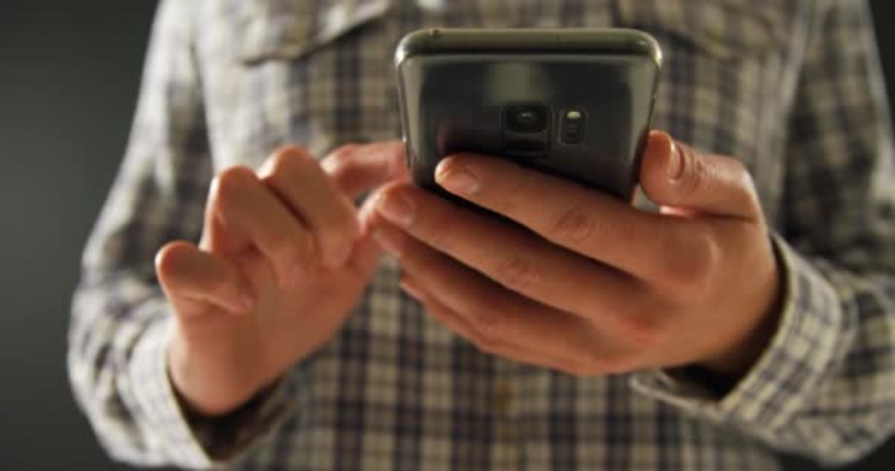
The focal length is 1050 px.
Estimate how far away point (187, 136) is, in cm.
49.8
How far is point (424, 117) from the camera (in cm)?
28.8
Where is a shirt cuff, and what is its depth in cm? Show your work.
Location: (775, 364)
Endpoints: (704, 417), (839, 296)
Apparent size = √((839 - 704)² + (417 - 296)²) = 181 px
Physical size ≈ 6.6 cm
Depth = focal length × physical size / apparent size = 1050 × 6.6 / 181 = 38.3 cm
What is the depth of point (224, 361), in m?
0.382
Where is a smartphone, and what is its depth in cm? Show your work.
Location: (530, 102)
Endpoints: (401, 93), (651, 108)
Apparent size = √((651 - 401)² + (108 - 93)²) = 250 px
Physical size ≈ 6.7 cm
Depth = focal length × physical size / apparent size = 1050 × 6.7 / 250 = 28.1 cm
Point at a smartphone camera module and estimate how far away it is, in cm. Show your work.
Location: (526, 130)
Endpoints: (524, 156), (527, 103)
Apparent size = √((527 - 524)² + (156 - 103)²) = 53 px
Physical size ≈ 1.5 cm
Depth = focal length × physical size / apparent size = 1050 × 1.5 / 53 = 29.7 cm
